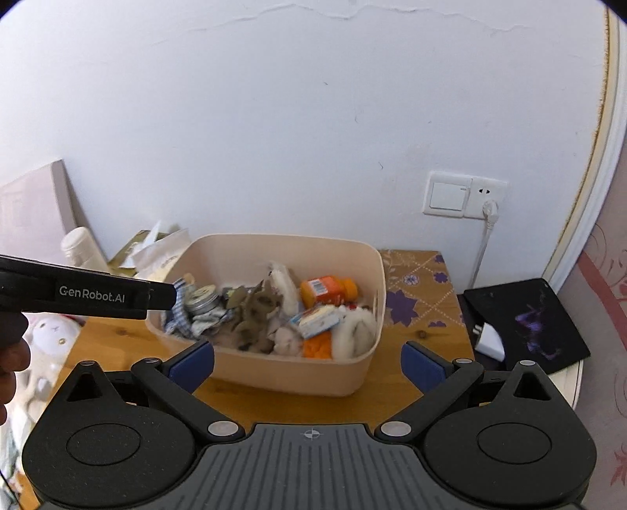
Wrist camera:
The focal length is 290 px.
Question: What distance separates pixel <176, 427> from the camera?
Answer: The distance from the camera to pixel <176, 427> is 52mm.

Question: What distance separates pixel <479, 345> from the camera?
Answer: The distance from the camera to pixel <479, 345> is 439mm.

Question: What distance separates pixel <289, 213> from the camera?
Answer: The distance from the camera to pixel <289, 213> is 539mm.

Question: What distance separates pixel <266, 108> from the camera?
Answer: The distance from the camera to pixel <266, 108> is 410mm.

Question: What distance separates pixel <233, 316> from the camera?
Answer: The distance from the camera to pixel <233, 316> is 359mm.

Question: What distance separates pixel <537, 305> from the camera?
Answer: The distance from the camera to pixel <537, 305> is 504mm.

